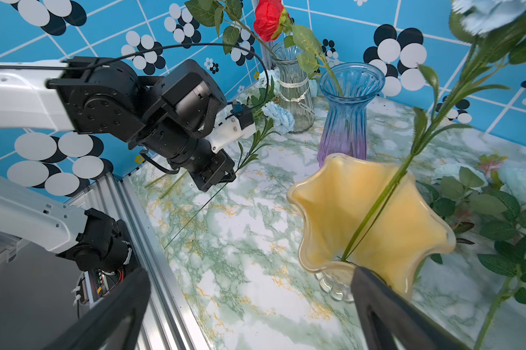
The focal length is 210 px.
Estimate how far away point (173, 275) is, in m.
0.44
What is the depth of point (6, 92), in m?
0.21
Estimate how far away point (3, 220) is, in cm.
31.6
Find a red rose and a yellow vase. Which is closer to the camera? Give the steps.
Red rose: at (269, 12), depth: about 40.1 cm
Yellow vase: at (335, 197), depth: about 27.3 cm
Compare the depths: 27.3 < 40.1
Answer: yellow vase
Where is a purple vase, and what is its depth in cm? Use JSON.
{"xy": [360, 78], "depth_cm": 36.9}
